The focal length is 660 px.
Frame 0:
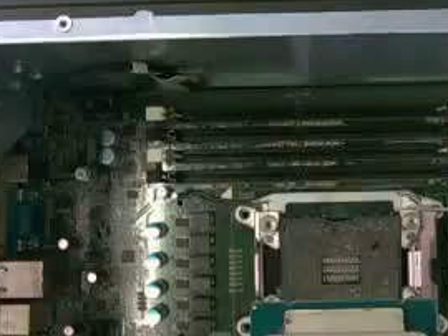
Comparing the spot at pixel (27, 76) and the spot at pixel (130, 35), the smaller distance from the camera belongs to the spot at pixel (130, 35).
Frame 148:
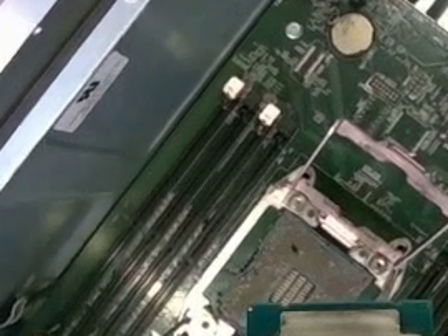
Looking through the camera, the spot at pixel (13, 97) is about 17 cm away.
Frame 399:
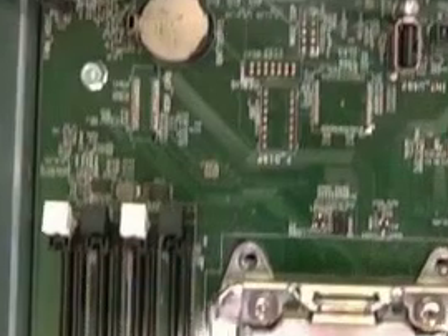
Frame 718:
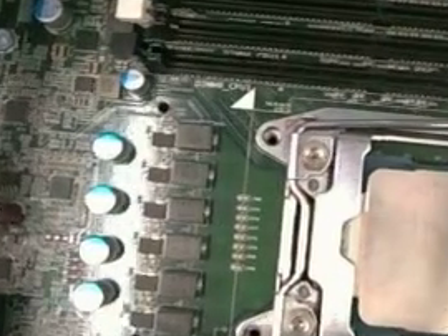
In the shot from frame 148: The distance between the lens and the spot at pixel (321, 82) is 31 cm.
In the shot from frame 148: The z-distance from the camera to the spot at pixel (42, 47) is 17 cm.
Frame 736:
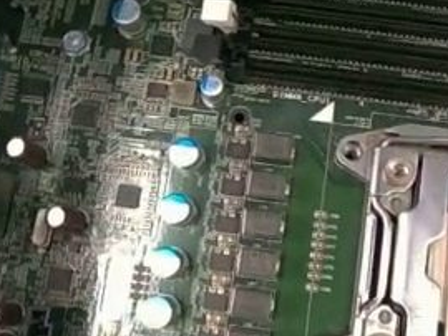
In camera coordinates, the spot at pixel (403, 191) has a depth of 17 cm.
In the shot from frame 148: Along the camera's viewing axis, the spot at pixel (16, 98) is 17 cm out.
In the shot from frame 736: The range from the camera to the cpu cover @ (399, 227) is 17 cm.
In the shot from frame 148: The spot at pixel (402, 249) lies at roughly 30 cm from the camera.
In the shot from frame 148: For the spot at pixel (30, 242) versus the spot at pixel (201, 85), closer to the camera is the spot at pixel (30, 242).
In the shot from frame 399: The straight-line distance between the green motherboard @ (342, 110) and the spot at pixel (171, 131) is 5 cm.
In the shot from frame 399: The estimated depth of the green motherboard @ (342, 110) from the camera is 19 cm.
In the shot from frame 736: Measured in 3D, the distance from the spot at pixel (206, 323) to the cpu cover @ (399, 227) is 6 cm.
